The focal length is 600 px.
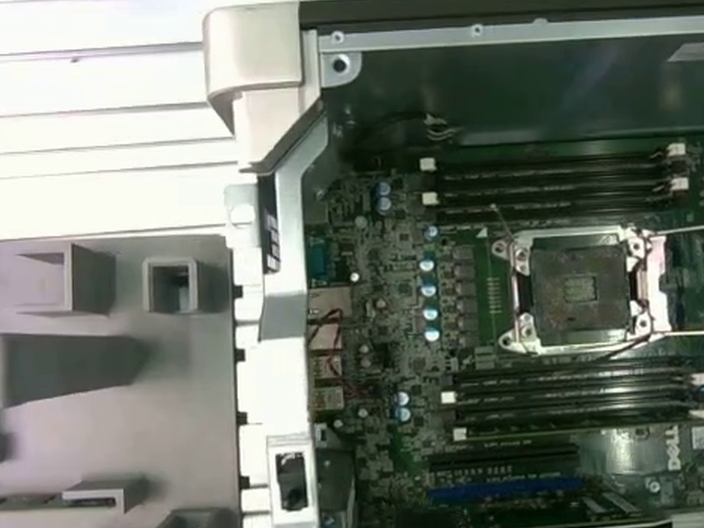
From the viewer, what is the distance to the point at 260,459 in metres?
0.367

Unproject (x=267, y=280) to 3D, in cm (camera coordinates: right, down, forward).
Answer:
(-3.1, 0.6, 22.5)

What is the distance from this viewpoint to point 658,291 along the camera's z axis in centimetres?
34.1

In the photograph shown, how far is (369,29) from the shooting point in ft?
0.718

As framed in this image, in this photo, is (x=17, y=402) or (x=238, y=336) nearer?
(x=17, y=402)

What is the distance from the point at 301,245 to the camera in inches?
8.88

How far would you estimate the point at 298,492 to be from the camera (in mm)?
200

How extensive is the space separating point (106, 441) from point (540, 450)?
0.264m

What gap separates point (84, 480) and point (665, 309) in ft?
1.197

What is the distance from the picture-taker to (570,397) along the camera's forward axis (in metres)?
0.344

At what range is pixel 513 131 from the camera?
353 millimetres

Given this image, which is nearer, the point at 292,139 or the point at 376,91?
the point at 292,139

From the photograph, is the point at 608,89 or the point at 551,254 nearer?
the point at 608,89

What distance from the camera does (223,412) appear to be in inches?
14.41

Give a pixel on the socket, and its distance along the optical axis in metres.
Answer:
[579,291], 0.350 metres

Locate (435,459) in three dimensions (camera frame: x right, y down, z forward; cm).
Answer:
(4.9, 11.5, 34.1)

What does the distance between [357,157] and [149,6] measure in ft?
0.562

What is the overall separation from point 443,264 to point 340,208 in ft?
0.231
